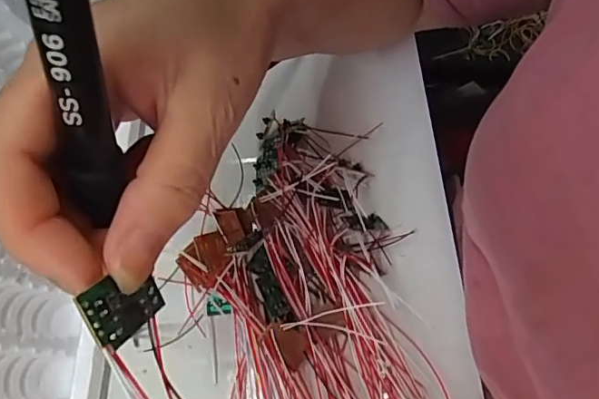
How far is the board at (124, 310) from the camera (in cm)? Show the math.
Opposite edges: (88, 328), (156, 283)
True span ≈ 2.4 cm
Span in pixels = √((156 - 88)² + (328 - 283)²) = 82 px
Focal length ≈ 510 px
Distance from the camera = focal length × true span / span in pixels = 510 × 2.4 / 82 = 14.9 cm
